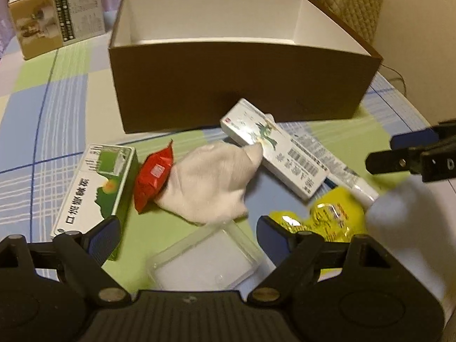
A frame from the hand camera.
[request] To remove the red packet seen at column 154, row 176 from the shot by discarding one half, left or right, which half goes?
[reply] left
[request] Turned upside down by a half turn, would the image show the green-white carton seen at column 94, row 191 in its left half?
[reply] no
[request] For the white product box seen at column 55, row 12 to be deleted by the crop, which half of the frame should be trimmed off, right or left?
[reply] left
